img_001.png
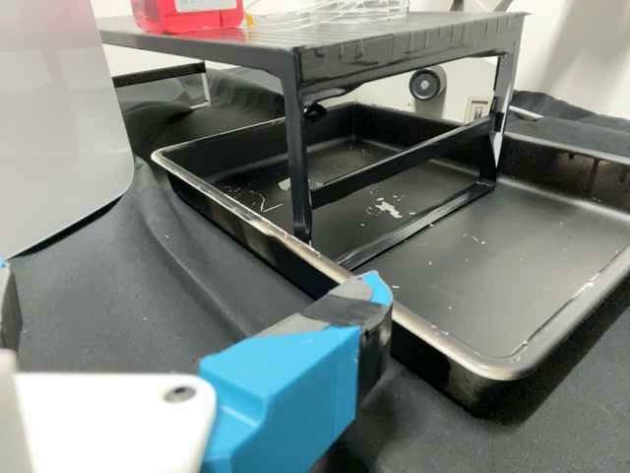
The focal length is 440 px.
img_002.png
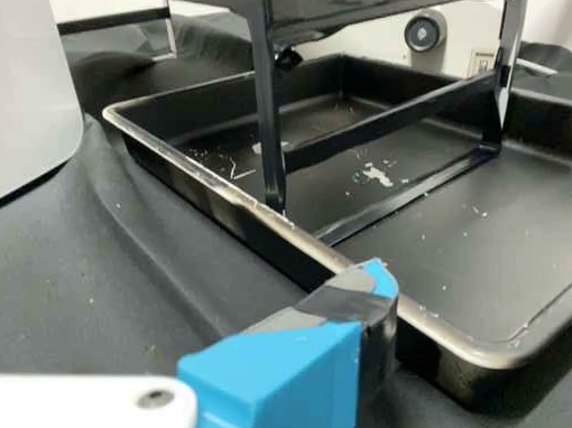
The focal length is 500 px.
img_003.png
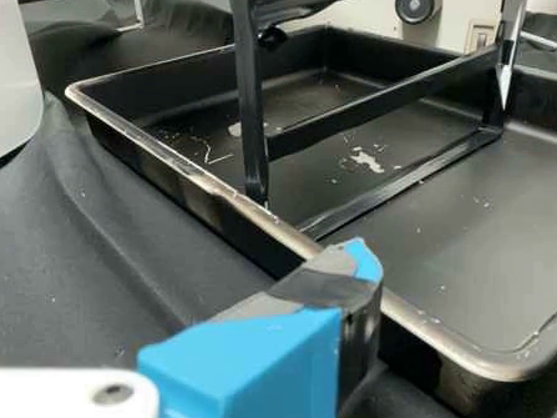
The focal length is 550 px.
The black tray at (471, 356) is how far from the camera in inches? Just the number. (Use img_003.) 7.5
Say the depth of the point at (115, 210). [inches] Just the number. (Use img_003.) 13.3
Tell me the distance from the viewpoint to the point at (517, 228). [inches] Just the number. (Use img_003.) 12.9
